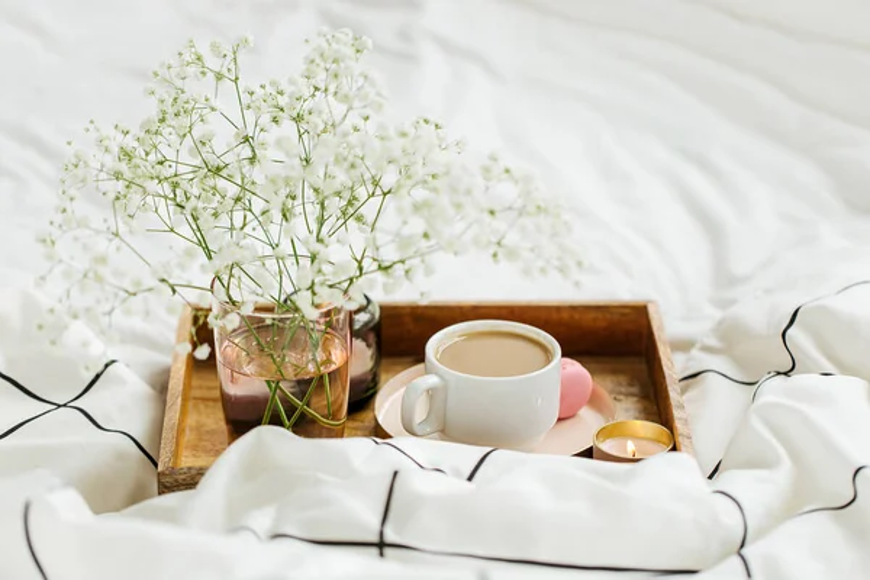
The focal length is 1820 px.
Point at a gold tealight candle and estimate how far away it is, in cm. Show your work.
Position in the image: (631, 441)
Endpoints: (592, 445), (673, 437)
Size in the image = sqrt((673 - 592)^2 + (445 - 437)^2) = 81 px
Physical size: about 5.0 cm
Distance = focal length * physical size / size in the image = 1820 * 5.0 / 81 = 112.3 cm
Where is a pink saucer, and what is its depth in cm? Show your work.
Position in the image: (551, 441)
Endpoints: (374, 403), (615, 418)
Size in the image = sqrt((615 - 374)^2 + (418 - 403)^2) = 241 px
Physical size: about 15.4 cm
Distance = focal length * physical size / size in the image = 1820 * 15.4 / 241 = 116.3 cm
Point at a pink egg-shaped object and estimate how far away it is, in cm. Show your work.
Position in the image: (573, 387)
Endpoints: (570, 416), (576, 361)
Size in the image = sqrt((576 - 570)^2 + (416 - 361)^2) = 55 px
Physical size: about 3.5 cm
Distance = focal length * physical size / size in the image = 1820 * 3.5 / 55 = 115.8 cm
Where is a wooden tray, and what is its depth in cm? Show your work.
Position in the image: (405, 337)
Endpoints: (166, 411), (666, 345)
Size in the image = sqrt((666 - 166)^2 + (411 - 345)^2) = 504 px
Physical size: about 34.6 cm
Distance = focal length * physical size / size in the image = 1820 * 34.6 / 504 = 124.9 cm
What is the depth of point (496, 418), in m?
1.091
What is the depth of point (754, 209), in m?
1.556
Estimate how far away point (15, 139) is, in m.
1.605
